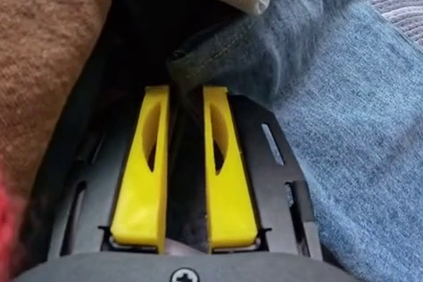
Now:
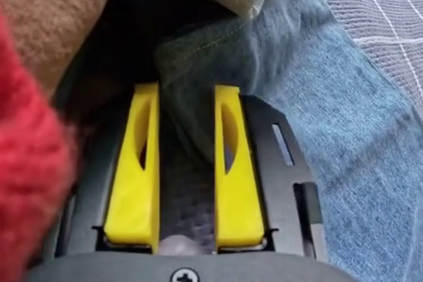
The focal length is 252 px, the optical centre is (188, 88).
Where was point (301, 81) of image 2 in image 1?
[330, 68]
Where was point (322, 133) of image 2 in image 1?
[358, 121]
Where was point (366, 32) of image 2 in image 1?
[395, 4]
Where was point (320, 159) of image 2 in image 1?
[358, 149]
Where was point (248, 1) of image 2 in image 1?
out of view
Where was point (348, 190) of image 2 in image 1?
[391, 179]
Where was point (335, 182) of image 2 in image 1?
[376, 172]
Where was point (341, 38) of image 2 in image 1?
[368, 15]
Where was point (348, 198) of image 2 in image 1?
[392, 187]
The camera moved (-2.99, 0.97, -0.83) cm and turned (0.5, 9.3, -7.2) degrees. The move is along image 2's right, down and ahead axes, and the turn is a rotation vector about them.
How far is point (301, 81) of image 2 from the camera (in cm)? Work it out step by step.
Match in image 1: (330, 68)
Lens distortion: too large to triangulate
Estimated depth: about 49.3 cm
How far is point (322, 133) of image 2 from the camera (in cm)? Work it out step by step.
Match in image 1: (358, 121)
Lens distortion: too large to triangulate
Estimated depth: about 45.7 cm
